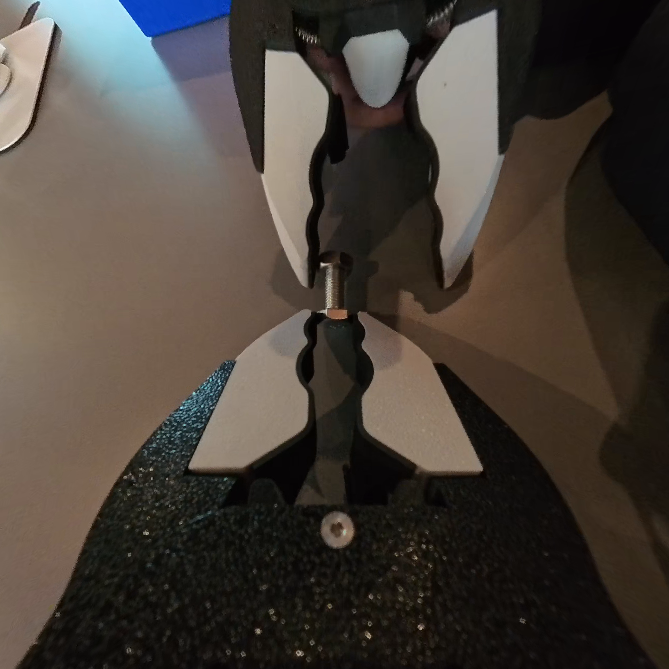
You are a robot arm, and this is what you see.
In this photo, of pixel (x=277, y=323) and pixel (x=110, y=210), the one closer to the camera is pixel (x=277, y=323).
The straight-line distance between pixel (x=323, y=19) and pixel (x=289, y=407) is 5.2 inches.
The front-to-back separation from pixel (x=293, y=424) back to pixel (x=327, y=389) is 2.7 inches.
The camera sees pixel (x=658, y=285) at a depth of 4.9 inches.
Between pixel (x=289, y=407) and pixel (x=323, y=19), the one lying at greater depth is pixel (x=323, y=19).
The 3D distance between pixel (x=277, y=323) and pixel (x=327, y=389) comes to 1.9 inches.
